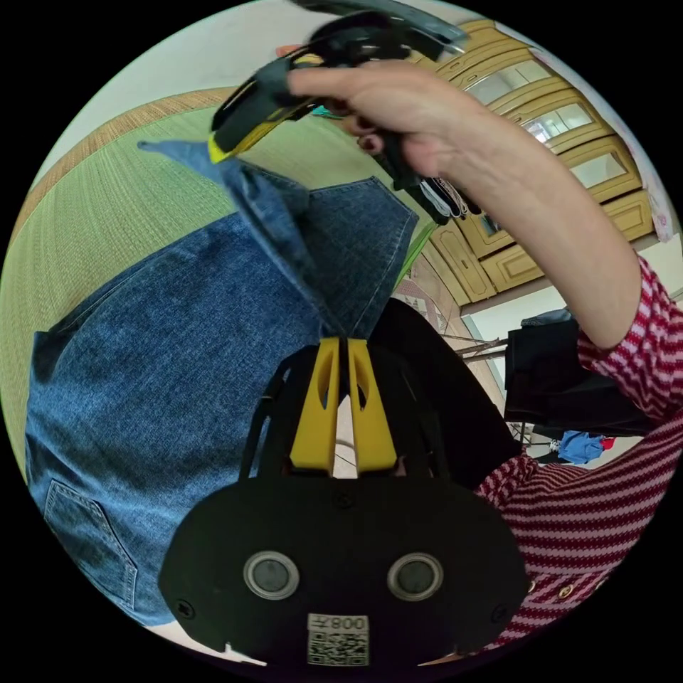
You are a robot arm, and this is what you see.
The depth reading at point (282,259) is 13.9 centimeters.
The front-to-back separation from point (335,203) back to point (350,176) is 3.8 centimeters.
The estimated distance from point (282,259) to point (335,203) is 12.1 centimeters.
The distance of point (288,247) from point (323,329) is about 7.3 centimeters.
